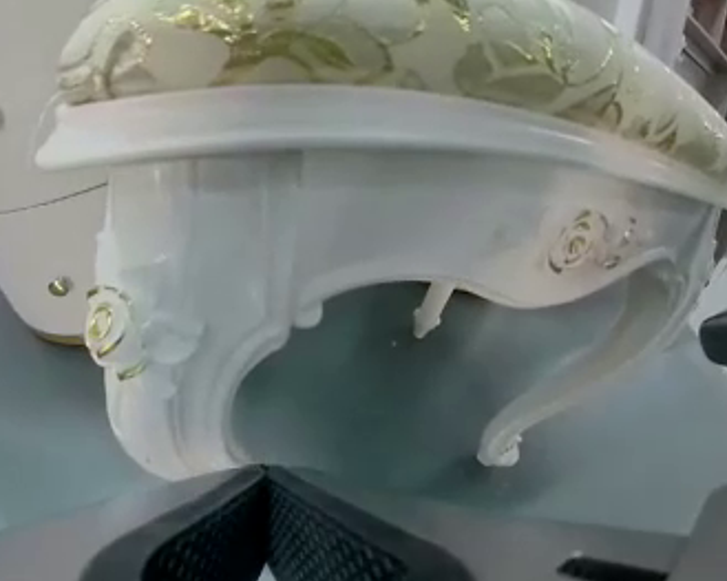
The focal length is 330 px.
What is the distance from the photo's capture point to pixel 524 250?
123 mm

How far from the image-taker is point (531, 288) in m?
0.139

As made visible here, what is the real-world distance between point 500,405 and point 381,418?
19.4 cm

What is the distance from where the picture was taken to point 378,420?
0.441m

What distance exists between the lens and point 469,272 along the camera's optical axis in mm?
121

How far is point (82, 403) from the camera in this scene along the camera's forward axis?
1.085 ft

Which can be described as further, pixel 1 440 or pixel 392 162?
pixel 1 440

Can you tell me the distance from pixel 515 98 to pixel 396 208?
0.041 metres

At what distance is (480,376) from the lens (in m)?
0.521

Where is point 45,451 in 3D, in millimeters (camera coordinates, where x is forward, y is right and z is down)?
(277, -404, 219)

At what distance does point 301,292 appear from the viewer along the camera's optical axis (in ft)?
0.317

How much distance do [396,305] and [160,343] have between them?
48.8 centimetres

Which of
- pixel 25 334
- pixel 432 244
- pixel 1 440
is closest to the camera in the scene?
pixel 432 244

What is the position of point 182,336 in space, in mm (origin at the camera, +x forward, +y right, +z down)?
(82, -49, 13)

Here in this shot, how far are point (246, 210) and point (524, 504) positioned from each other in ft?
1.762

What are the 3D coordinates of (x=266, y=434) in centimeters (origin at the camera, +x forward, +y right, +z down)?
(38.5, -11.5, 18.3)

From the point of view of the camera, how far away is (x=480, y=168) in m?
0.087

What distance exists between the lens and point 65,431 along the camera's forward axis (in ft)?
0.990

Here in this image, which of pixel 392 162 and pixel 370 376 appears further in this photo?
pixel 370 376

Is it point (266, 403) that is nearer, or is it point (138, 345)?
point (138, 345)

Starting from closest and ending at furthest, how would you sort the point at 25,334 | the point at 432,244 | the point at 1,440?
1. the point at 432,244
2. the point at 1,440
3. the point at 25,334

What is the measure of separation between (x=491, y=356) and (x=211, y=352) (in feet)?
1.733

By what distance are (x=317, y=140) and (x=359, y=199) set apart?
0.074 feet
